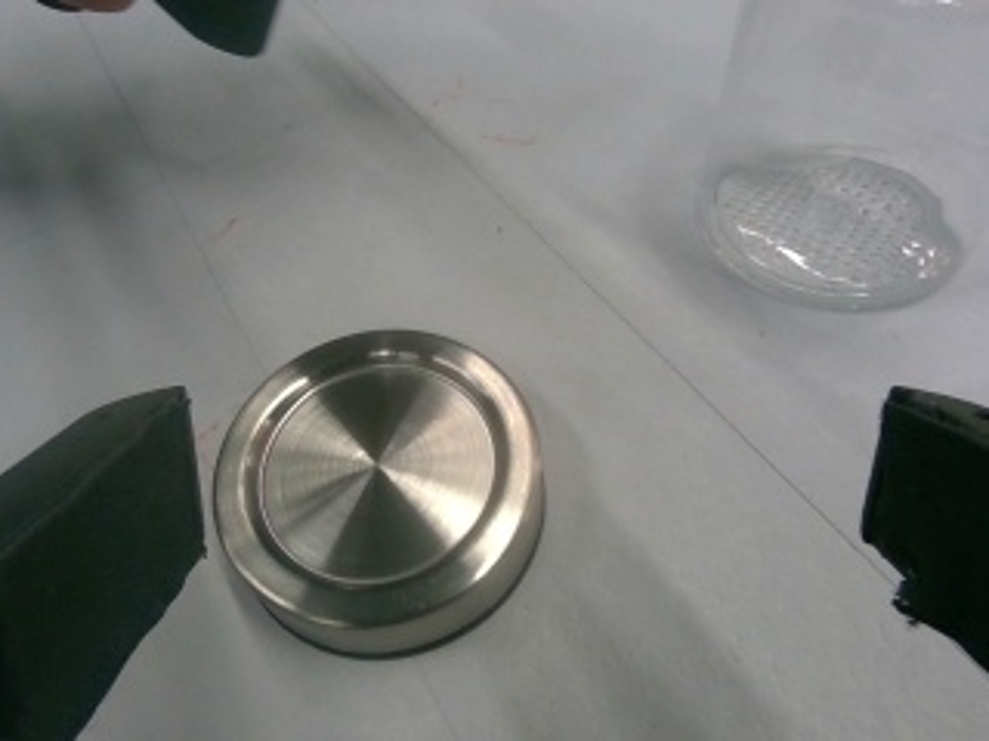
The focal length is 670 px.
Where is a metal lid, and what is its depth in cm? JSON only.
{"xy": [381, 470], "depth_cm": 14.5}
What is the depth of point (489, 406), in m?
0.151
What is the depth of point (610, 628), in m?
0.139
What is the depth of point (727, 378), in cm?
17.2
